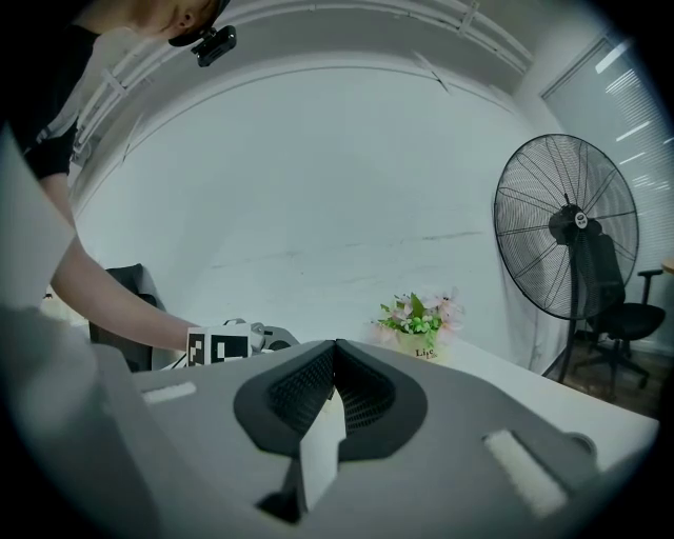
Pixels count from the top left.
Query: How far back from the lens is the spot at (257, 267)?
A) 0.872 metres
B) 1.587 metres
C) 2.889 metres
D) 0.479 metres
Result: D
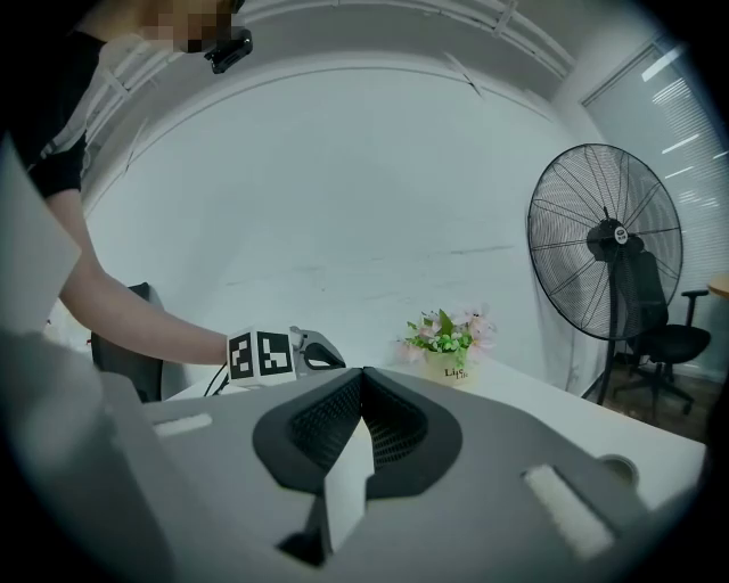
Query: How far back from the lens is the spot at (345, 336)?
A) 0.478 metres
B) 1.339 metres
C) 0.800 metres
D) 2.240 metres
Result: A
